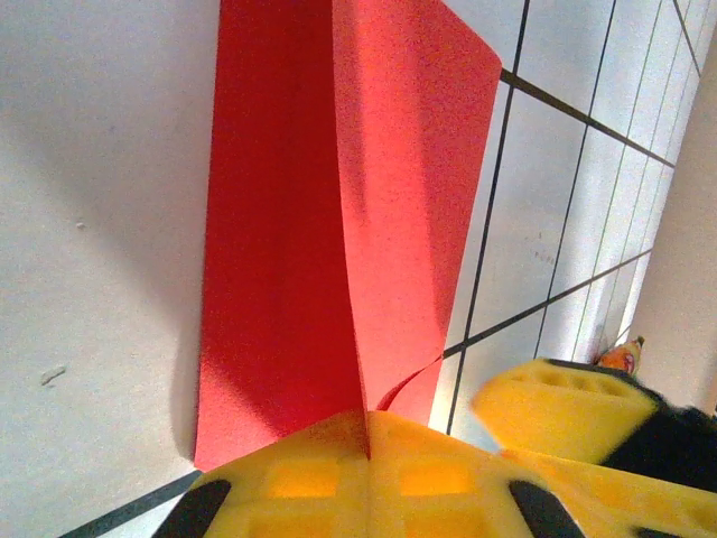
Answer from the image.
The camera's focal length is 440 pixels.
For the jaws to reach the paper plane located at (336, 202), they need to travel 0.006 m to the left, 0.042 m up and 0.026 m forward.
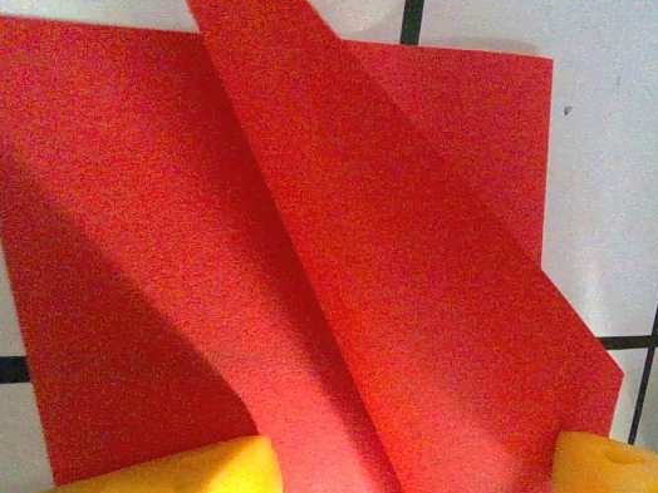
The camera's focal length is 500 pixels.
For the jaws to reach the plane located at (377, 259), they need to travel 0.005 m to the left, 0.036 m up and 0.009 m forward.
